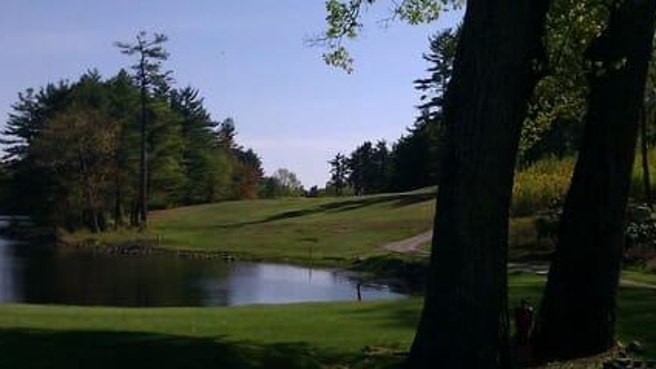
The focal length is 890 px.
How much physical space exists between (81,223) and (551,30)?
6472 centimetres

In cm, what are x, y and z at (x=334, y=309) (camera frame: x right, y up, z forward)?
(14, -291, 2078)

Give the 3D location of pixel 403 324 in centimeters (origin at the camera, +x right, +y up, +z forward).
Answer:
(144, -267, 1697)

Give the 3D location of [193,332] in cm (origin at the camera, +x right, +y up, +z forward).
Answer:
(-242, -267, 1610)

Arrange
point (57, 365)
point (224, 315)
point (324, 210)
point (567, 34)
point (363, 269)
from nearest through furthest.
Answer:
point (57, 365)
point (567, 34)
point (224, 315)
point (363, 269)
point (324, 210)

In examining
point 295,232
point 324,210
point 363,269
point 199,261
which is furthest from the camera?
point 324,210

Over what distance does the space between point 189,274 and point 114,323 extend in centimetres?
2335

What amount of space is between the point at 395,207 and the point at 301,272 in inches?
1160

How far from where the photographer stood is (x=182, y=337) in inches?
551

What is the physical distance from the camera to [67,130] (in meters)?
71.0

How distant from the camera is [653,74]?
36.8 m

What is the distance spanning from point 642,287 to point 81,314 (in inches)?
547

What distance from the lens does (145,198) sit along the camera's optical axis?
7838 cm

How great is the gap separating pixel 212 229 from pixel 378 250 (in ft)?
85.0

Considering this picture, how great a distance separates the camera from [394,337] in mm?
15217

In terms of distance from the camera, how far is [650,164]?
4602cm

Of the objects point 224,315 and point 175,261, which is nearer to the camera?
point 224,315

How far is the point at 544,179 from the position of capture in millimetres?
44548

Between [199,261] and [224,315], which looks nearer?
[224,315]

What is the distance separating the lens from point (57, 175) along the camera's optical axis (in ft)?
237

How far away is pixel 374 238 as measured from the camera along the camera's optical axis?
53983mm

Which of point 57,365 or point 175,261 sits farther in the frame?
point 175,261

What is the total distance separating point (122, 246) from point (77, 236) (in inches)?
375
